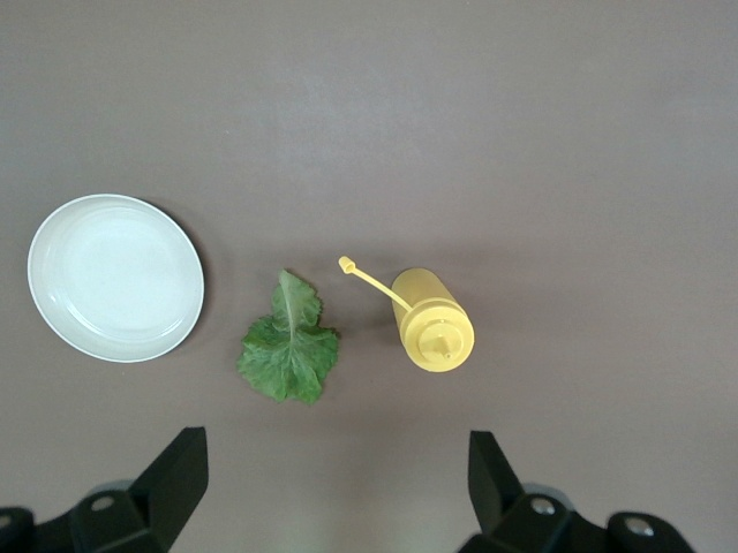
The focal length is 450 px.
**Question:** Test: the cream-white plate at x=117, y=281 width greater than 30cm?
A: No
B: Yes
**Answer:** A

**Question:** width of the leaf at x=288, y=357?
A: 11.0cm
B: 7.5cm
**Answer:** A

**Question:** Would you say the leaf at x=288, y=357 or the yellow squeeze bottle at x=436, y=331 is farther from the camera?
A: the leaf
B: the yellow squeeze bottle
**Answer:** A

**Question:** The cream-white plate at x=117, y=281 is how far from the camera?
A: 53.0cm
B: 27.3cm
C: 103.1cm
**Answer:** A

